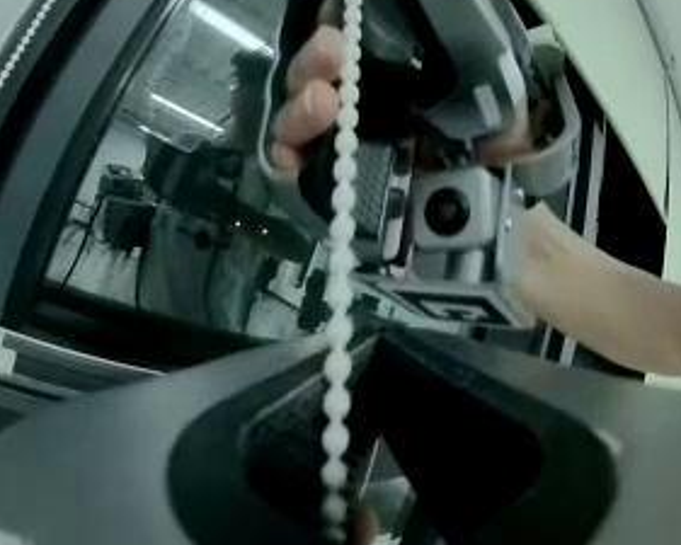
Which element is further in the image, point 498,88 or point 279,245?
point 279,245

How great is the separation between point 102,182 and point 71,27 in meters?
0.109

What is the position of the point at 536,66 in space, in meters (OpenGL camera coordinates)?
(0.087, 0.087, -0.128)

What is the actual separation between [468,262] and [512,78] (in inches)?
2.74

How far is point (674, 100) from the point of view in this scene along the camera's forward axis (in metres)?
1.161

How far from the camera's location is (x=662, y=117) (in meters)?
0.967

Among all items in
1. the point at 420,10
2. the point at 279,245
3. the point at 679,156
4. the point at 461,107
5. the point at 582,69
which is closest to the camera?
the point at 420,10

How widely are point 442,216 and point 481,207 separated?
16 mm

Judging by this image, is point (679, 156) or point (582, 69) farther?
point (679, 156)

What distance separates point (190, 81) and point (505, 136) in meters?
0.248

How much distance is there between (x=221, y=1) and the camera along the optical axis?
247 mm

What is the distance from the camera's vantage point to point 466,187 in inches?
4.98

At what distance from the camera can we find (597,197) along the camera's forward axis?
1.996 feet

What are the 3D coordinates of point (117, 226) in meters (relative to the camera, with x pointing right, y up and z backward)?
(-0.165, 0.026, -0.255)

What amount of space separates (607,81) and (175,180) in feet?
2.837

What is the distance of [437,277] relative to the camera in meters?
0.139

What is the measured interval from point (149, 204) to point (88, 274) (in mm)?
68

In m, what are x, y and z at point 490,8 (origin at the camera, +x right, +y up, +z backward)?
(0.048, 0.083, -0.090)

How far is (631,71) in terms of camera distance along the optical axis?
71.7cm

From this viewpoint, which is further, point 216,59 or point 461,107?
point 216,59

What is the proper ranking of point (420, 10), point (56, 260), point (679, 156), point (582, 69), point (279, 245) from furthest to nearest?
1. point (679, 156)
2. point (582, 69)
3. point (279, 245)
4. point (56, 260)
5. point (420, 10)

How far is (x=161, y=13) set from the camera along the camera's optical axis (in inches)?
8.62

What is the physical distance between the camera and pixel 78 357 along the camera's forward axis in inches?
9.50
